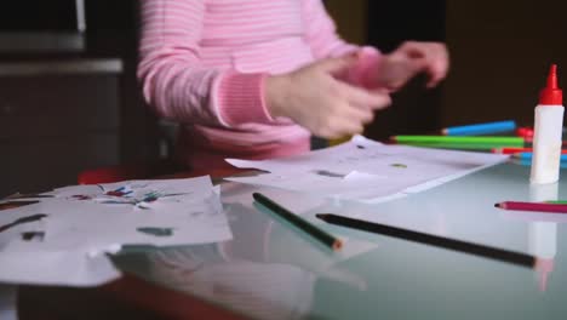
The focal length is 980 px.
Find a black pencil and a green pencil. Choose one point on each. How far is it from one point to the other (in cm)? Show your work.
Black pencil: at (433, 240), depth ~ 65.5 cm
Green pencil: at (459, 140), depth ~ 103.7 cm
Difference across the image ~ 11.4 cm
Depth difference = 103.7 - 65.5 = 38.2 cm
Distance = sqrt(difference across the image**2 + depth difference**2) = sqrt(11.4**2 + 38.2**2) = 39.9 cm
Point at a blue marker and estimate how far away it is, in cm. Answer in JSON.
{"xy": [480, 129], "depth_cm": 115.8}
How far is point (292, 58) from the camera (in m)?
1.215
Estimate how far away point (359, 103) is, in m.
0.811
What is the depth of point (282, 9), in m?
1.196
